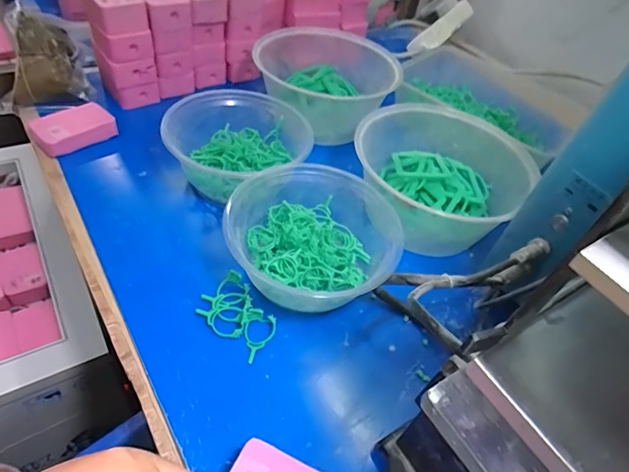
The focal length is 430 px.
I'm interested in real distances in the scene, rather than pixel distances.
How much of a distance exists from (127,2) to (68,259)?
1.096ft

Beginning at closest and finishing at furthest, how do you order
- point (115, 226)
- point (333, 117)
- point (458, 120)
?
point (115, 226), point (458, 120), point (333, 117)

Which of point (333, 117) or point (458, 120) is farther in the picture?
point (333, 117)

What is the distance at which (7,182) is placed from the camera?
633mm

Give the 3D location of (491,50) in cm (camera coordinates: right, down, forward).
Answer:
(33.4, -34.9, 81.5)

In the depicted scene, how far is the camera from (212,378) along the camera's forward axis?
0.975 feet

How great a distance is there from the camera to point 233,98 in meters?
0.441

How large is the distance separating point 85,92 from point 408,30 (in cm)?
54.2

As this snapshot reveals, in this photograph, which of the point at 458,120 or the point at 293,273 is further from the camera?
the point at 458,120

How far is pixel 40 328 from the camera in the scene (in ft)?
1.649

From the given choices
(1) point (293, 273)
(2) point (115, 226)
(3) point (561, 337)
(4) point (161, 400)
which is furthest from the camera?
(2) point (115, 226)

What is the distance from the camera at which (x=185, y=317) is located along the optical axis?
32.4cm

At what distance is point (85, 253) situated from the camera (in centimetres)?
35.6

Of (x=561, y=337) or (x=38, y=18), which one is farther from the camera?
(x=38, y=18)

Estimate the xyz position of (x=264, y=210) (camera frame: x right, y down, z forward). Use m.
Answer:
(-0.043, -0.022, 0.370)

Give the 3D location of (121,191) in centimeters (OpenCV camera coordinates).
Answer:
(-18.2, -4.2, 40.7)

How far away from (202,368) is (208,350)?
0.044 ft

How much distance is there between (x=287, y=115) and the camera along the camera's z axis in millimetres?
441

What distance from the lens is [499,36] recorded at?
79.2 centimetres

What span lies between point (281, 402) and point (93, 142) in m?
0.329

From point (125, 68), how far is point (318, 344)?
0.362 metres

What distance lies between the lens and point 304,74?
53.7 cm

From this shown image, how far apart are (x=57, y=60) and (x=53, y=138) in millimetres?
105
